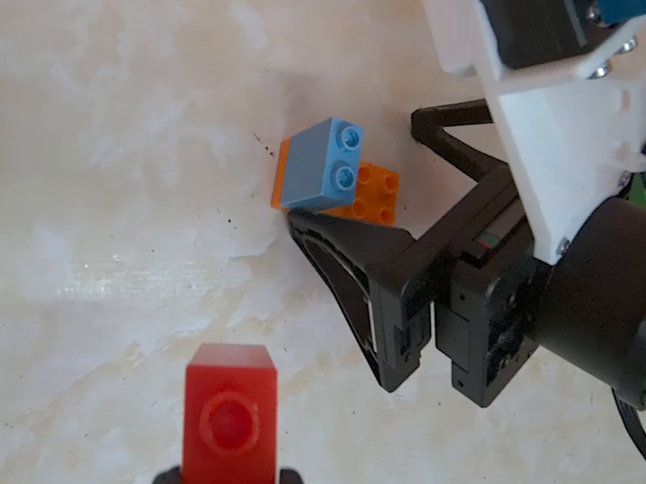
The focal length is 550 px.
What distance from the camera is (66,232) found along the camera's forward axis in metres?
0.216

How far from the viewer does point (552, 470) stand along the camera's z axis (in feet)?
1.133

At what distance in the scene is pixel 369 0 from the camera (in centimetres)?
30.0

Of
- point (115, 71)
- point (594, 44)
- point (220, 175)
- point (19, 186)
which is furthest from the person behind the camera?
point (220, 175)

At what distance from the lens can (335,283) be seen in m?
0.240

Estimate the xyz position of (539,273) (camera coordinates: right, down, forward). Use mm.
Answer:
(72, 8, 208)

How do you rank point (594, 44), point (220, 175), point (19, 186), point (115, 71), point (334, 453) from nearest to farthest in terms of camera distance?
point (594, 44) → point (19, 186) → point (115, 71) → point (220, 175) → point (334, 453)

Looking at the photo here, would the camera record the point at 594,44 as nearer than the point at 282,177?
Yes

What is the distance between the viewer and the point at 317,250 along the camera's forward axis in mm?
251

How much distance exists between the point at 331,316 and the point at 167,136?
11.4 centimetres

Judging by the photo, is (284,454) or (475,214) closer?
(475,214)

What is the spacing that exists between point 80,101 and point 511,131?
168 mm

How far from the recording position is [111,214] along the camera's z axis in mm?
226

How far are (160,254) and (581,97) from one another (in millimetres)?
168

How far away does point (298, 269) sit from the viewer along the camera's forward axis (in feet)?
0.889

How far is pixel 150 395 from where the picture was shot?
232 mm

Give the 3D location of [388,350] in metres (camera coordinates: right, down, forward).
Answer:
(0.021, 0.035, 0.206)

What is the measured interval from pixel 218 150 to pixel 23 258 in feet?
0.318

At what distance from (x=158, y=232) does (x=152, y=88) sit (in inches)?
2.45

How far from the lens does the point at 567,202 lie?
0.198m

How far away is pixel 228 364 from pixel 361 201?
0.192m

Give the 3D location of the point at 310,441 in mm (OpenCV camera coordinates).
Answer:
(-9, 86, 270)

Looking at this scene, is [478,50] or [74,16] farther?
[74,16]
